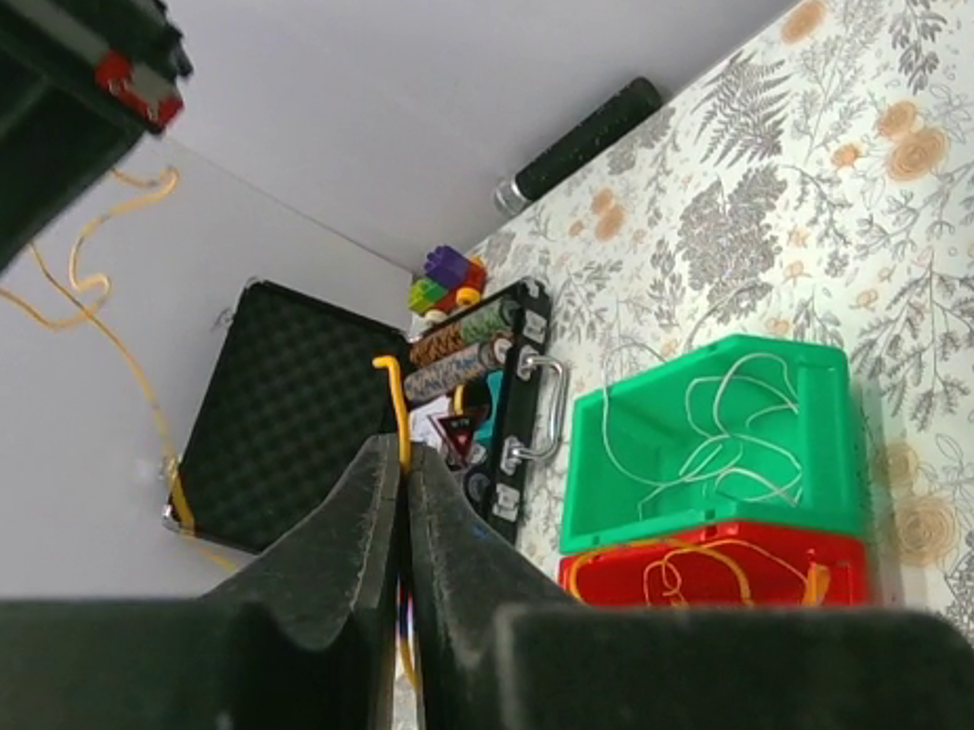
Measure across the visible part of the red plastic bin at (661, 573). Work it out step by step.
Actual size ≈ 18.4 cm
Opposite edges: (560, 563), (867, 563)
Apparent size = 867 − 560 = 307 px
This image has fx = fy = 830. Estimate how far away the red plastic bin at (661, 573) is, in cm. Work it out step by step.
Depth = focal length × actual size ÷ apparent size = 830 × 18.4 ÷ 307 = 49.7 cm
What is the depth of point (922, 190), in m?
0.533
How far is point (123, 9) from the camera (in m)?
0.170
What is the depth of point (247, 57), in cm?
90.8
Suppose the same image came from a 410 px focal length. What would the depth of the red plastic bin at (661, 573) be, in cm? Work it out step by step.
Depth = focal length × actual size ÷ apparent size = 410 × 18.4 ÷ 307 = 24.6 cm
